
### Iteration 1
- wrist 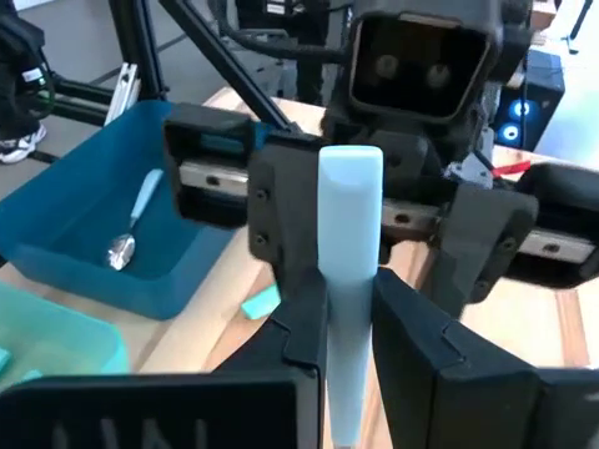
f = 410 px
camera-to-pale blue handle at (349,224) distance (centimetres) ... 8.6

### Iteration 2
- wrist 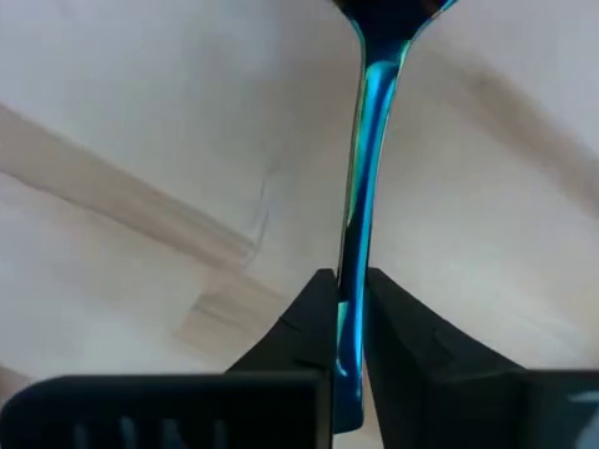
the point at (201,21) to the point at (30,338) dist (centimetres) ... 12.7
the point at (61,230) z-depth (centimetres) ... 12.8
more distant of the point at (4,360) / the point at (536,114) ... point at (4,360)
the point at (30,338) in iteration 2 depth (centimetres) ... 15.1
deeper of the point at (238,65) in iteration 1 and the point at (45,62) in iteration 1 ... point at (45,62) in iteration 1

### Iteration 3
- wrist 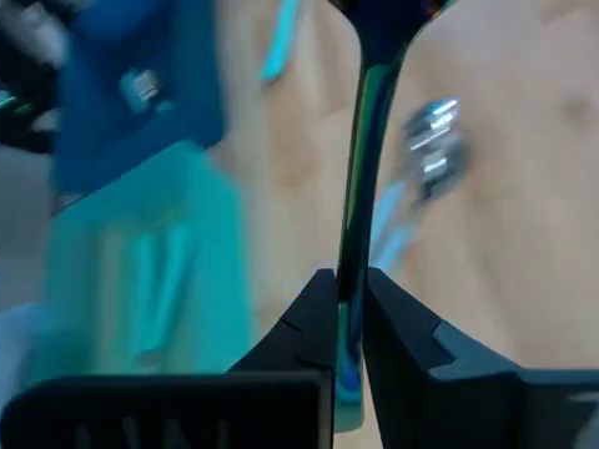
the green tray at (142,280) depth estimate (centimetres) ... 38.3
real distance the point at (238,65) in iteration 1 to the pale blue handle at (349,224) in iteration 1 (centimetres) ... 44.7

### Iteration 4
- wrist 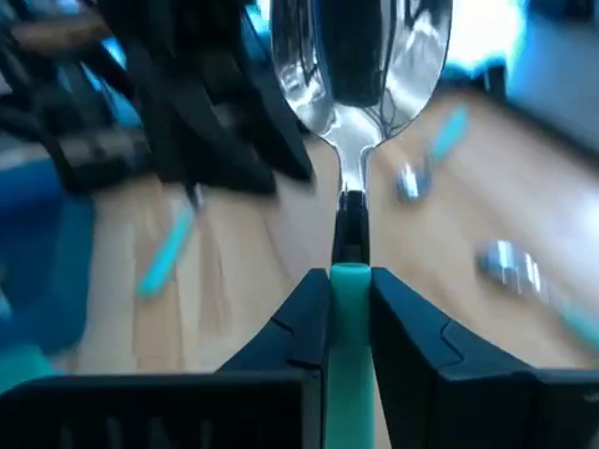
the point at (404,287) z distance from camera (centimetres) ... 9.2
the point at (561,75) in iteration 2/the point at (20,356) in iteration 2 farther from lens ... point at (20,356) in iteration 2
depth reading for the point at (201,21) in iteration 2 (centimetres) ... 9.7
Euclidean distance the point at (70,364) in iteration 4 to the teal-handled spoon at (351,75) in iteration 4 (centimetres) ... 35.0
